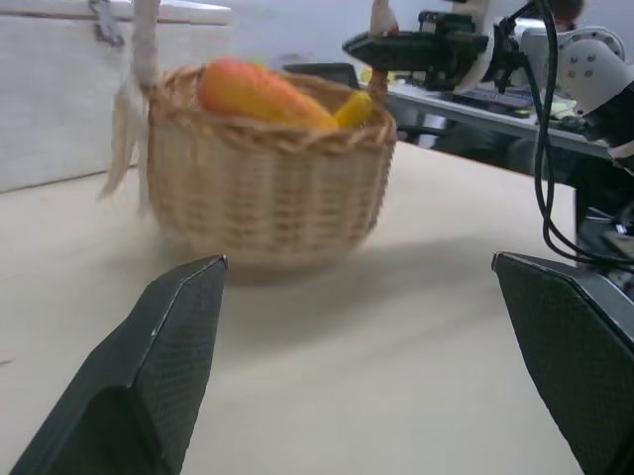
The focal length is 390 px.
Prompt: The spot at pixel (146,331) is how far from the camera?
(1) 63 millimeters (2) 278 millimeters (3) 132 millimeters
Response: 1

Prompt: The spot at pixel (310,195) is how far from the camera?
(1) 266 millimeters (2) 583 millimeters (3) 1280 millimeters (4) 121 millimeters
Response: 1

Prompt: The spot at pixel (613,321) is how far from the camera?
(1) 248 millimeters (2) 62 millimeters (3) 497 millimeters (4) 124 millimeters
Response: 2

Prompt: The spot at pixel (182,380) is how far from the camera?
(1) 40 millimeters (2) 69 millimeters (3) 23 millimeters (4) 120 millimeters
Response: 2

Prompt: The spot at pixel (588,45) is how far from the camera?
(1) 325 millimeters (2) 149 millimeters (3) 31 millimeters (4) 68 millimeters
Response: 1

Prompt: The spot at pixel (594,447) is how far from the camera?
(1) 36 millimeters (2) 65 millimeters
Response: 2

